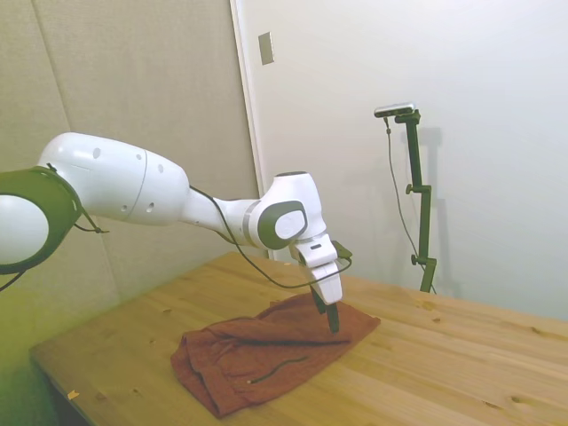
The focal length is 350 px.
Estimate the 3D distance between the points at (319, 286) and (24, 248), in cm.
46.1
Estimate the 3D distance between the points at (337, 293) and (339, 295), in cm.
0.5
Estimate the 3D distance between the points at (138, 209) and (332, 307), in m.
0.43
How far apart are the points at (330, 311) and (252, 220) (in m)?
0.26
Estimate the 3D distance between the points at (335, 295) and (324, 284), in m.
0.03
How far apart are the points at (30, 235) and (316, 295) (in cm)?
59.3
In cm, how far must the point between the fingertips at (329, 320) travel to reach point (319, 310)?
4.2
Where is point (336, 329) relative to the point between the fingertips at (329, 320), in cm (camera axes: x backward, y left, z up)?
4.7, -0.9, -0.4
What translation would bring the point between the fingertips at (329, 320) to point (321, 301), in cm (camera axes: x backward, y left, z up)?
-3.1, 1.5, 3.6
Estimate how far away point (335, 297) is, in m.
0.66
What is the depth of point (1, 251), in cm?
33.2
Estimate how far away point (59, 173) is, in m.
0.41
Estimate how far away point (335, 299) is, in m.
0.66
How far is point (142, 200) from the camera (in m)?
0.46
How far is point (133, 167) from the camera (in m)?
0.45
